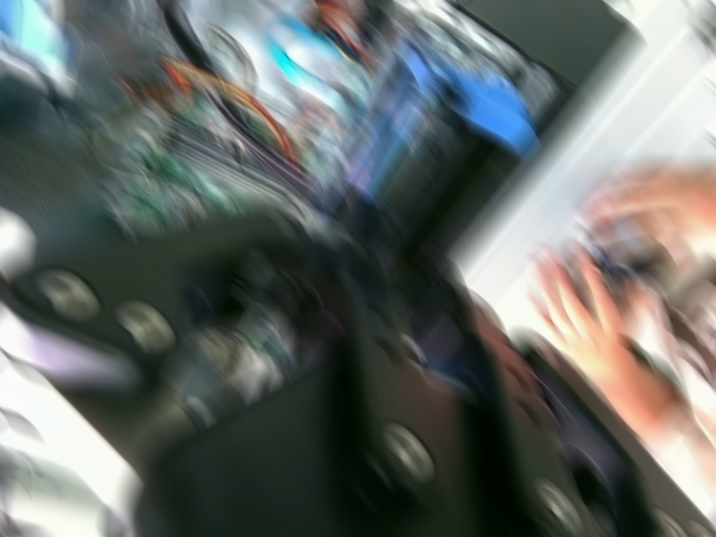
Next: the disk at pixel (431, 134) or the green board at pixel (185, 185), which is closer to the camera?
the disk
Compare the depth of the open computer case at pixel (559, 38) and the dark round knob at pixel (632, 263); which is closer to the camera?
the open computer case
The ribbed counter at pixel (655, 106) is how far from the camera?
15 in
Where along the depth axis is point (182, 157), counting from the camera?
16 in
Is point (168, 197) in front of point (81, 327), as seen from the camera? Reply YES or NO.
NO
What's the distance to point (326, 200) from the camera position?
9 in
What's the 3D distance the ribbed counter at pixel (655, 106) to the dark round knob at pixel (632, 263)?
6 in
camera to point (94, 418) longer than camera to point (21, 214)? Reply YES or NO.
NO
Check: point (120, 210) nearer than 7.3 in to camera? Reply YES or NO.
NO
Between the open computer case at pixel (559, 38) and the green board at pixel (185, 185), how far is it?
13 in
